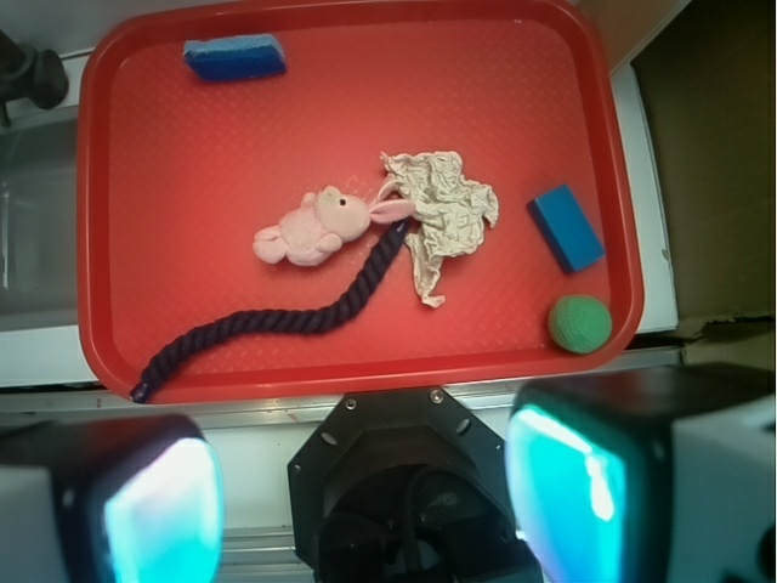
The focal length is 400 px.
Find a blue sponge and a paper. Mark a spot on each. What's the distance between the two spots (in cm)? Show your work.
Blue sponge: at (236, 57), depth ≈ 28.2 cm
Paper: at (454, 203), depth ≈ 27.5 cm
Difference across the image ≈ 19.1 cm
Depth difference = 28.2 - 27.5 = 0.7 cm
Total distance = √(difference across the image² + depth difference²) = √(19.1² + 0.7²) = 19.1 cm
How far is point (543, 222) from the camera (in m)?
0.29
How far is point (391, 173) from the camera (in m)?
0.29
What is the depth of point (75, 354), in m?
0.29
